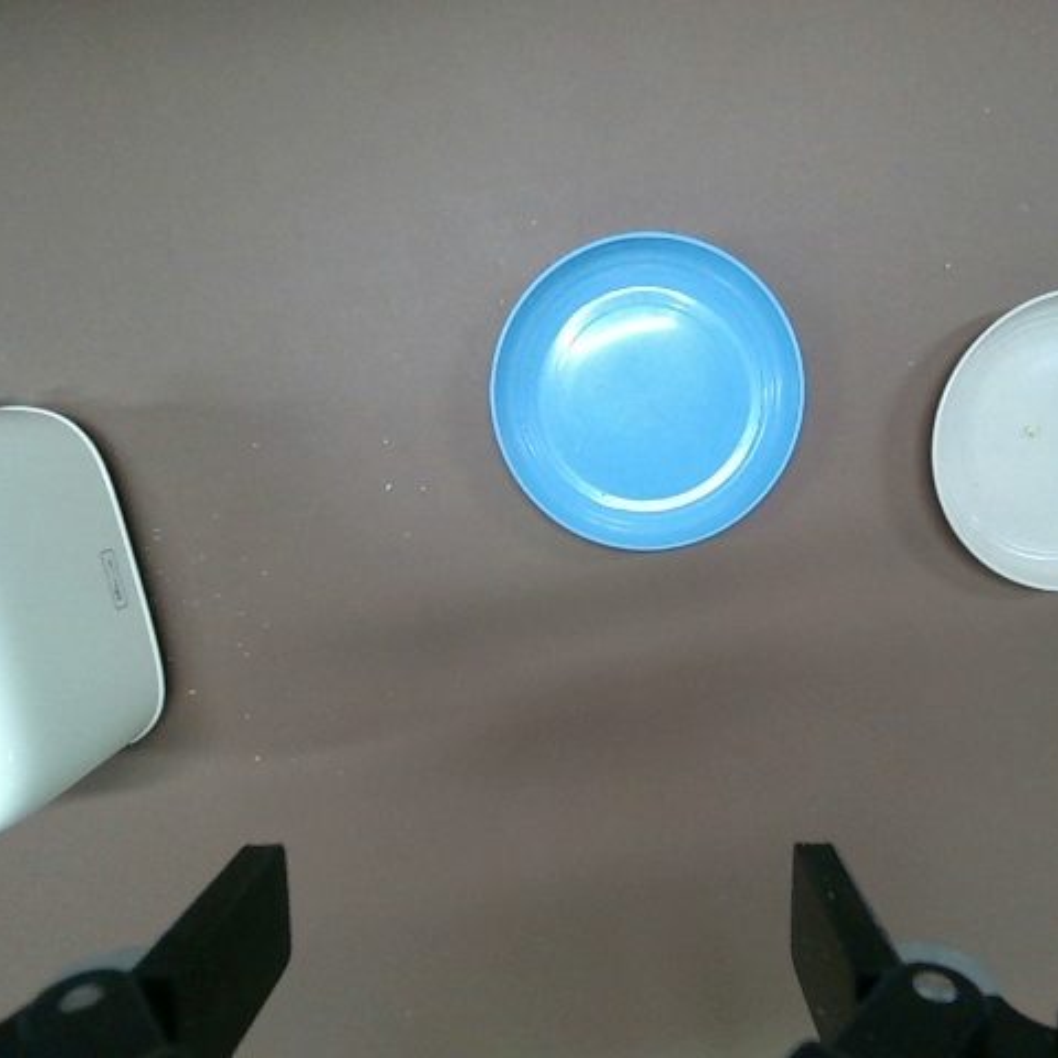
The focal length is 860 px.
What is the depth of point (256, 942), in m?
0.137
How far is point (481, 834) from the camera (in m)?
0.608
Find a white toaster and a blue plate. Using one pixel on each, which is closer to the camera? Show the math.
White toaster: pixel (5, 530), depth ≈ 44.1 cm
Blue plate: pixel (646, 386), depth ≈ 55.3 cm
Depths: 44.1 < 55.3
Closer: white toaster
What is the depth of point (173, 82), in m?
0.521
